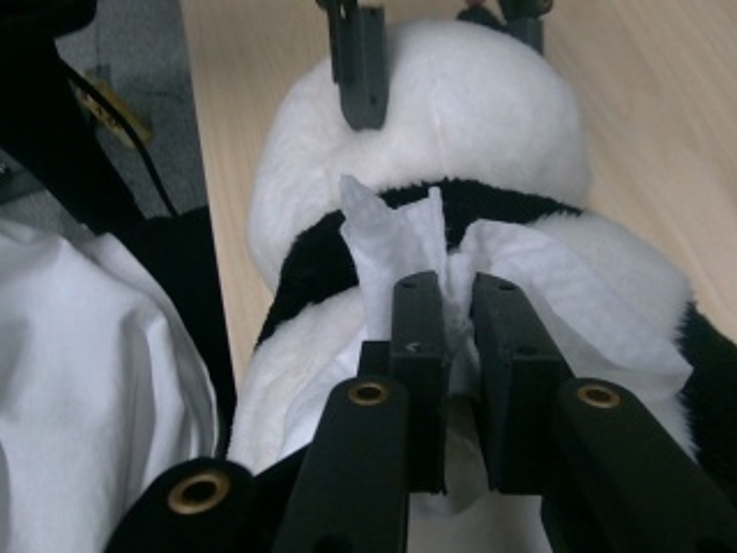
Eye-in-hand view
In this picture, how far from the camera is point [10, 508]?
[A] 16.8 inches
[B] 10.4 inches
B
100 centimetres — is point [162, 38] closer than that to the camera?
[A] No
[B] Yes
A
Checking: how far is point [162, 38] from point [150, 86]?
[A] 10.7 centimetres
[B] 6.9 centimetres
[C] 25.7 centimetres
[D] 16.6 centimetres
D
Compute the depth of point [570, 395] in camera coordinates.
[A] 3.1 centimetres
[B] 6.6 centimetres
B
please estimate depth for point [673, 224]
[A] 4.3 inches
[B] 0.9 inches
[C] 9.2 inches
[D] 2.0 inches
C
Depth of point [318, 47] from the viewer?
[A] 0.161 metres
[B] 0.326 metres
B
